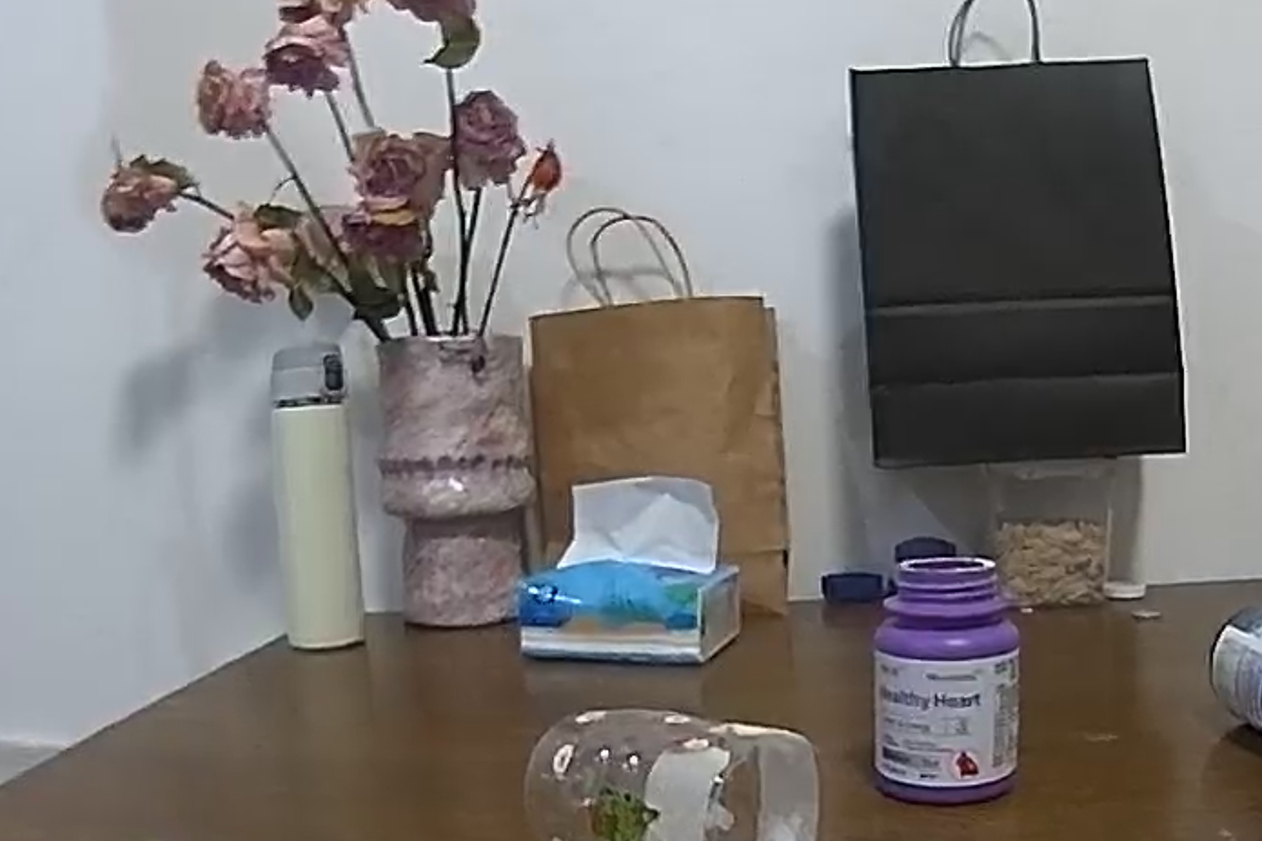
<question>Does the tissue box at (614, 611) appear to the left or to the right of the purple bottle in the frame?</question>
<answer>Left.</answer>
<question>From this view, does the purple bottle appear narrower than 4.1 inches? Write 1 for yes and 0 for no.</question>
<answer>1</answer>
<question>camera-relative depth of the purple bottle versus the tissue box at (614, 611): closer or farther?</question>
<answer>Closer.</answer>
